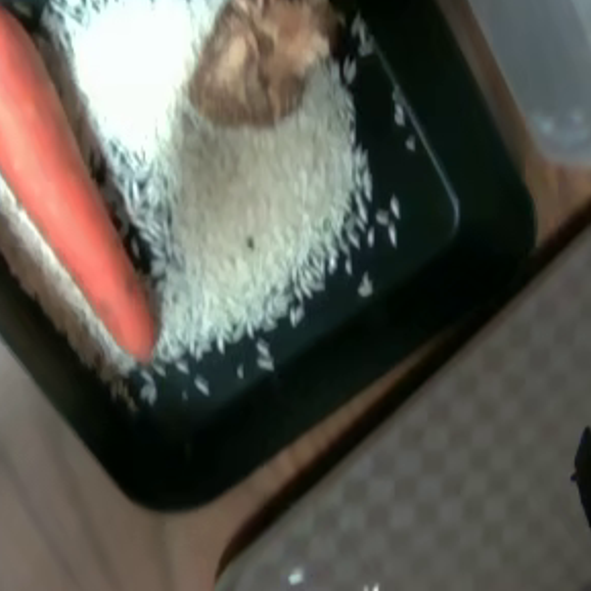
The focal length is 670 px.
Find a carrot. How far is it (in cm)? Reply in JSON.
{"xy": [3, 82], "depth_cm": 20.7}
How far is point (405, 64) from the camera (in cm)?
26.8
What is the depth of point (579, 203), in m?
0.313
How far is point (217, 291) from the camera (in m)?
0.266
